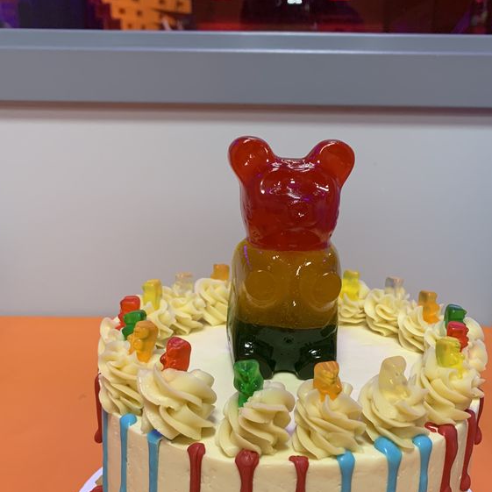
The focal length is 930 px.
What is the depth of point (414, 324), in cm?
67.0
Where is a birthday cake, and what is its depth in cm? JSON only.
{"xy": [287, 439], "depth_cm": 53.6}
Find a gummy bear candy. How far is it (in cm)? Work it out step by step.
Location: (286, 257)
Edges: (281, 369), (291, 159)
Apparent span = √((291 - 281)² + (369 - 159)²) = 210 px
Physical span ≈ 13.5 cm
Distance from the camera = focal length × physical span / apparent span = 930 × 13.5 / 210 = 59.8 cm
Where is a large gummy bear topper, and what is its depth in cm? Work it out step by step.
Location: (290, 193)
Edges: (240, 186), (338, 199)
Apparent span = √((338 - 240)² + (199 - 186)²) = 99 px
Physical span ≈ 6.3 cm
Distance from the camera = focal length × physical span / apparent span = 930 × 6.3 / 99 = 59.2 cm
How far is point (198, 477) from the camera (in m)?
0.530
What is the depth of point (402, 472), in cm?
54.1
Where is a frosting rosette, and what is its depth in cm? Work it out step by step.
Location: (393, 404)
Edges: (388, 359), (398, 445)
Apparent span = √((398 - 388)² + (445 - 359)²) = 87 px
Physical span ≈ 5.0 cm
Distance from the camera = focal length × physical span / apparent span = 930 × 5.0 / 87 = 53.4 cm
